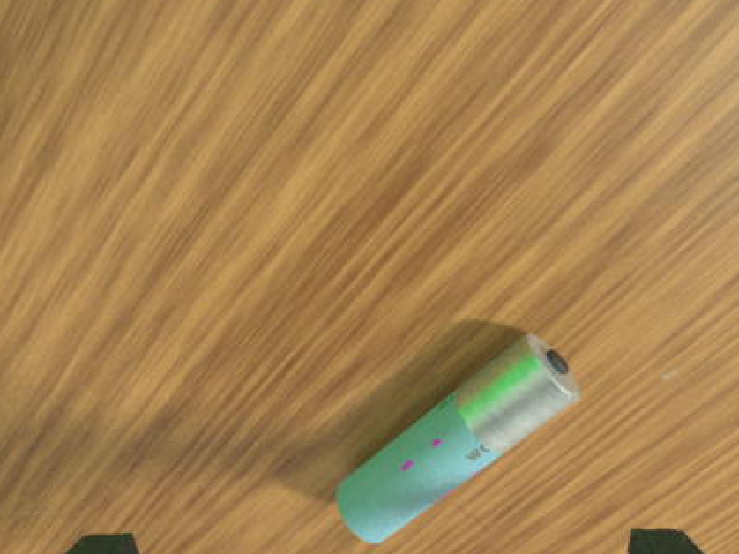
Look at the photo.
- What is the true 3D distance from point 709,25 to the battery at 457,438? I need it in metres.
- Looks like 0.073 m.
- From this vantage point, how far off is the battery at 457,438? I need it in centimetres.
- Roughly 10.2 cm.
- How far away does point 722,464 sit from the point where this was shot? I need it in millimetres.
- 116 mm, roughly.
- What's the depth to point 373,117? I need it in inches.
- About 3.8 in from the camera.
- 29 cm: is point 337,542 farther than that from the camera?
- no
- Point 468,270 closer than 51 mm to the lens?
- no
